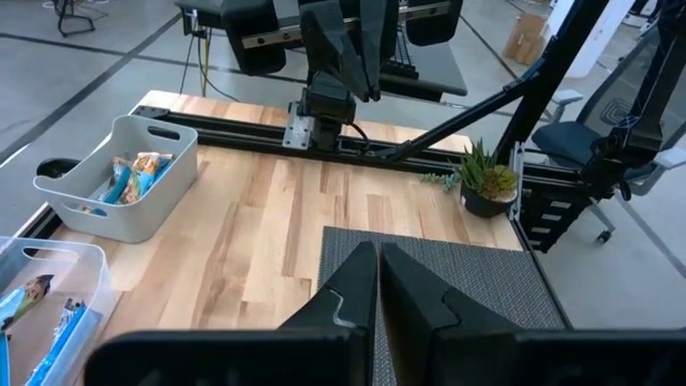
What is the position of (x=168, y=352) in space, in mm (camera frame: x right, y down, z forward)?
(-18, 16, 35)

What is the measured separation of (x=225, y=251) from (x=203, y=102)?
429 mm

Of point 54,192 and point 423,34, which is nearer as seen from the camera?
point 423,34

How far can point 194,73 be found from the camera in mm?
2622

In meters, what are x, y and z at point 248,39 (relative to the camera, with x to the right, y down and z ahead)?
(-0.075, -0.121, 0.265)

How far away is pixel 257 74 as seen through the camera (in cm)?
29.4

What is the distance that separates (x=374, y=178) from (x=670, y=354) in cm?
64.7

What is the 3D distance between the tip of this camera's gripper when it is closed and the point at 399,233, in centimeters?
48.0

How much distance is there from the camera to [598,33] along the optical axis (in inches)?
133.30

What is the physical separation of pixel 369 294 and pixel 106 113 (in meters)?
2.541

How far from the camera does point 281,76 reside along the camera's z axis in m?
2.835

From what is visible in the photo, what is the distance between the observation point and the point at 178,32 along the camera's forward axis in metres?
3.118

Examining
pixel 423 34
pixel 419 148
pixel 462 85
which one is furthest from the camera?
pixel 462 85

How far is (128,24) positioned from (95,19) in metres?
0.267

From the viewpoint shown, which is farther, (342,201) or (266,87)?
(266,87)

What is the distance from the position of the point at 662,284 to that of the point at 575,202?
5.159 ft

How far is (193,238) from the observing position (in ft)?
1.660

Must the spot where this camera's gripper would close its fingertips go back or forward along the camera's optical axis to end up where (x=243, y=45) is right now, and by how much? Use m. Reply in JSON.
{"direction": "forward", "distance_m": 0.158}

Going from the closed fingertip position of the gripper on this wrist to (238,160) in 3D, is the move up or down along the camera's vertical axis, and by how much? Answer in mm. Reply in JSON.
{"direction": "up", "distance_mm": 87}

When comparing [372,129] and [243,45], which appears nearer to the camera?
[243,45]

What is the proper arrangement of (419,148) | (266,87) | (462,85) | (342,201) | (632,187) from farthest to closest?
(266,87)
(632,187)
(462,85)
(419,148)
(342,201)

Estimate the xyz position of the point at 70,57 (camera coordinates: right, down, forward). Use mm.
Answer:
(-2009, -1013, 2502)

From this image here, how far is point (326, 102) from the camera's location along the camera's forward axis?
0.602 metres

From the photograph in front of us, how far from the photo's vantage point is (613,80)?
189.3 centimetres

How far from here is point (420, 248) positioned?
0.564 metres

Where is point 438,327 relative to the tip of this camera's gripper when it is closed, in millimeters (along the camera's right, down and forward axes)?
(6, 3, -51)

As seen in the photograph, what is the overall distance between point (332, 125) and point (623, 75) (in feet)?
6.512
